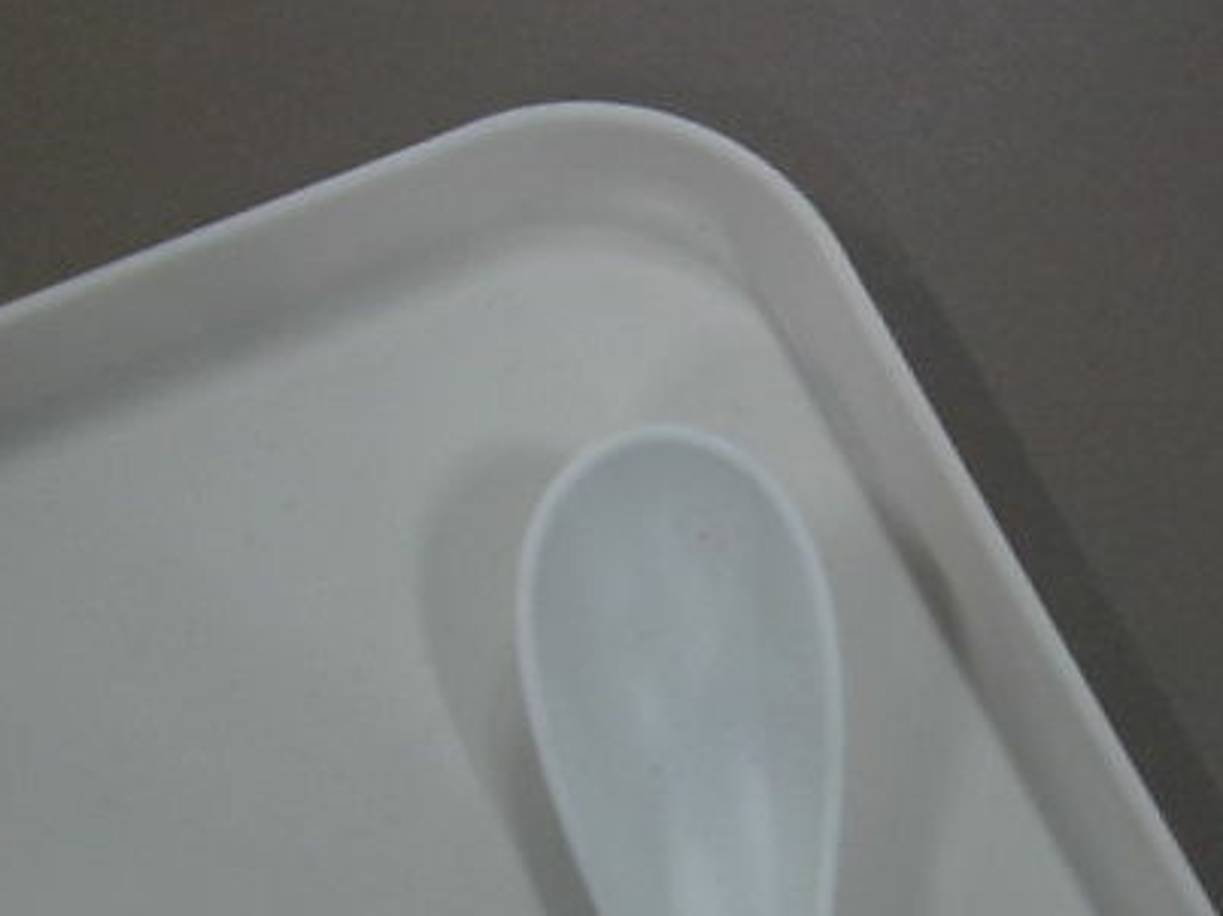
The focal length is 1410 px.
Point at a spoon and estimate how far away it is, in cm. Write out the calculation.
Pixel: (678, 626)
Edges: (576, 854), (837, 853)
Size in the image = √((837 − 576)² + (854 − 853)²) = 261 px
True size ≈ 3.0 cm
Distance from the camera = focal length × true size ÷ size in the image = 1410 × 3.0 ÷ 261 = 16.2 cm
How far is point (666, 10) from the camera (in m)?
0.200
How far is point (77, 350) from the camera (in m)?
0.172
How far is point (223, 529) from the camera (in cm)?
17.3
